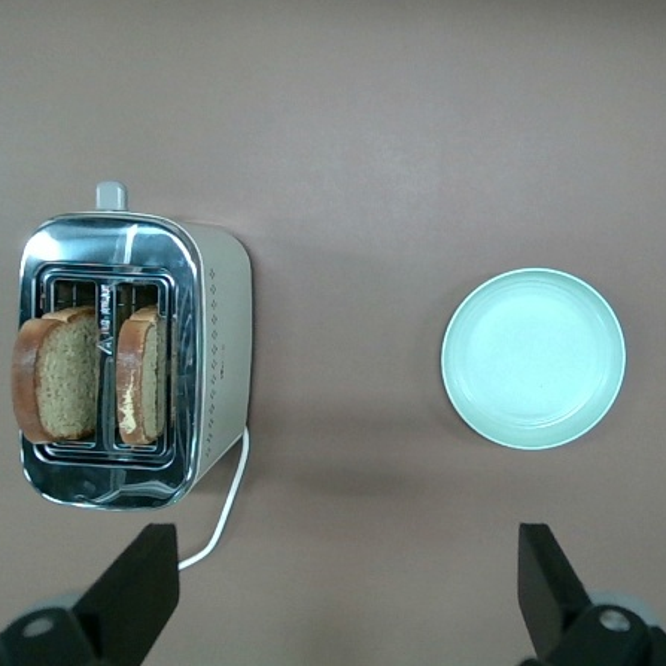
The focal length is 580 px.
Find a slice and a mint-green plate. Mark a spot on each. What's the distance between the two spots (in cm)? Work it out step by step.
Slice: pixel (55, 367), depth ~ 44.9 cm
Mint-green plate: pixel (532, 352), depth ~ 64.0 cm
Difference across the image ~ 42.1 cm
Depth difference = 64.0 - 44.9 = 19.1 cm
Distance = sqrt(difference across the image**2 + depth difference**2) = sqrt(42.1**2 + 19.1**2) = 46.2 cm
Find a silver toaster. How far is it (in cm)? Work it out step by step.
Position in the image: (111, 259)
Edge pixels: (135, 213), (135, 508)
Apparent size = 508 - 213 = 295 px
Physical size ~ 24.5 cm
Distance = focal length * physical size / apparent size = 580 * 24.5 / 295 = 48.2 cm
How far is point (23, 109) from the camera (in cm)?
63.4
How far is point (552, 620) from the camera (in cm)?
11.8
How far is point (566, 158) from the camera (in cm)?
62.5
